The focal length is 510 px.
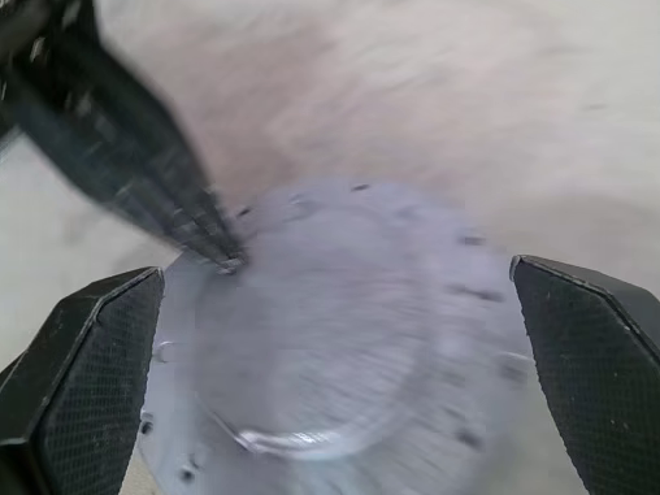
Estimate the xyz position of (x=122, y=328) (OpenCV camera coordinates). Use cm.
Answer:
(-3.2, 1.2, 7.6)

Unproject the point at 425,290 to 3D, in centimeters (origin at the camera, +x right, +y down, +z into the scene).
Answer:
(2.0, 0.9, 10.9)

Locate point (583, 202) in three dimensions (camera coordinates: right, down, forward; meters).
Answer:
(0.069, -0.012, 0.144)

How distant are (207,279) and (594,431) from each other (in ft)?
0.277

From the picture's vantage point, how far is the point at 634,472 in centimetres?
6.7

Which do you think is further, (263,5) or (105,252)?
(263,5)

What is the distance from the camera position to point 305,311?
11.6cm

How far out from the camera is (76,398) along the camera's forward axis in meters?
0.062

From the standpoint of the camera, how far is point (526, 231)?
0.142 meters

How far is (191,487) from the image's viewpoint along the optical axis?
3.97 inches

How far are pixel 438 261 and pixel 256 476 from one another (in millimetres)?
58

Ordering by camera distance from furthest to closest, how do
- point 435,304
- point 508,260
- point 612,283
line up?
point 508,260, point 435,304, point 612,283

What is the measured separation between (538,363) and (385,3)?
168 mm

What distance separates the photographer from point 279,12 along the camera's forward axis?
8.72 inches

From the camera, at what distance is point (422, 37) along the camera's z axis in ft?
0.635

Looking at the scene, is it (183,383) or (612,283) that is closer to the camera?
(612,283)

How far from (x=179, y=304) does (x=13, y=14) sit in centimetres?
7.9

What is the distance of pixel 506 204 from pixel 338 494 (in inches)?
3.64

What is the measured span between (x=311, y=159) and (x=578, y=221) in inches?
3.23

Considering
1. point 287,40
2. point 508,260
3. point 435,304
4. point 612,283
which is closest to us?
point 612,283

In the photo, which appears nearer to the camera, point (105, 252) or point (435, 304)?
point (435, 304)

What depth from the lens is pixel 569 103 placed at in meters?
0.163

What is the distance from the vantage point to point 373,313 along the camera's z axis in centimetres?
10.5
